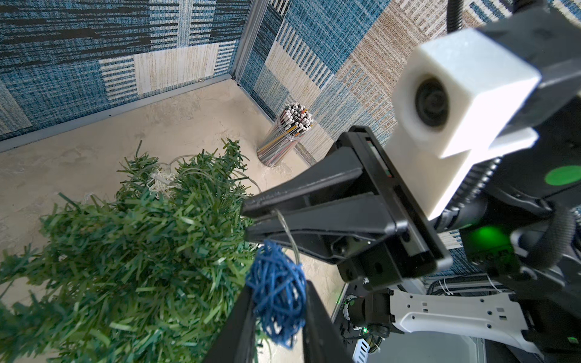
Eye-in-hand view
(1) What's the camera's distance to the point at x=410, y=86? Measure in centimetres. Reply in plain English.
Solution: I'd say 8.0 centimeters.
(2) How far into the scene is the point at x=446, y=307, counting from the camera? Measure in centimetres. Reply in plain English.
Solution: Maybe 36.8 centimeters.
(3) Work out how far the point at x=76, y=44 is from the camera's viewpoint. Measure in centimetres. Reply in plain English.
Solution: 37.5 centimeters, roughly.
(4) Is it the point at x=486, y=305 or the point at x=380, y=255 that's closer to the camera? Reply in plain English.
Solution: I'd say the point at x=380, y=255.
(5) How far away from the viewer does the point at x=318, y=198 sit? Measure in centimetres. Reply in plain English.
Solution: Maybe 13.0 centimeters.
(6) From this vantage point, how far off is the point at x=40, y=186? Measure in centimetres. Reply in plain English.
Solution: Maybe 36.9 centimeters.
